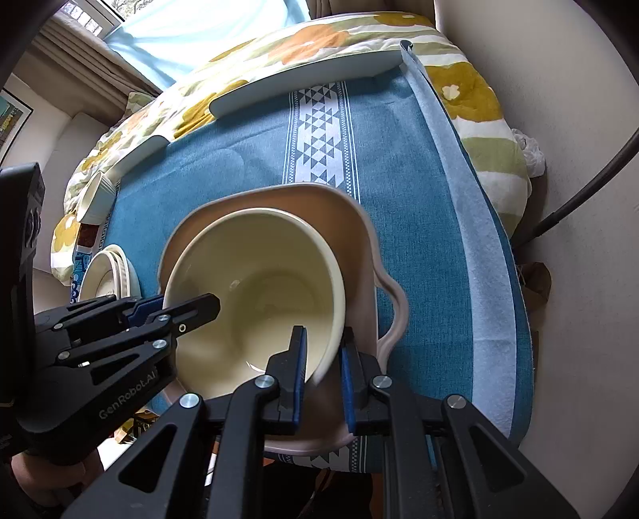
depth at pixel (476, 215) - 5 inches.
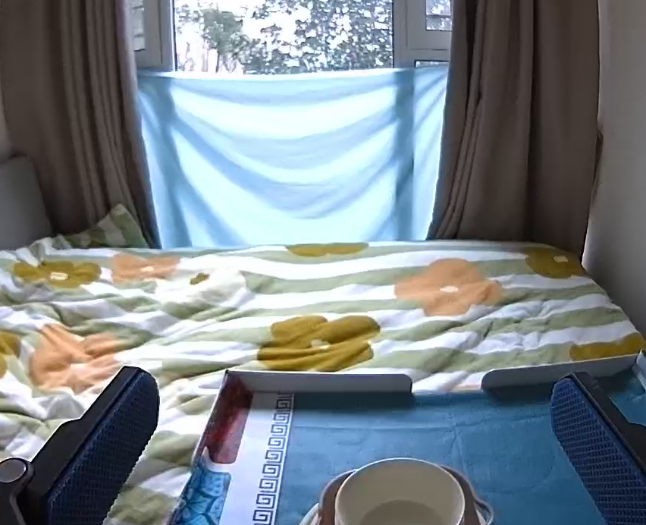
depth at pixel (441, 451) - 21 inches.
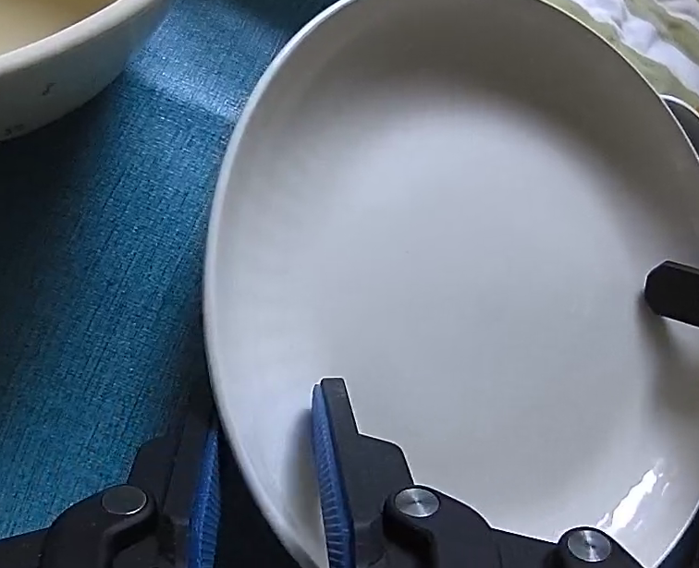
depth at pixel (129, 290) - 5 inches.
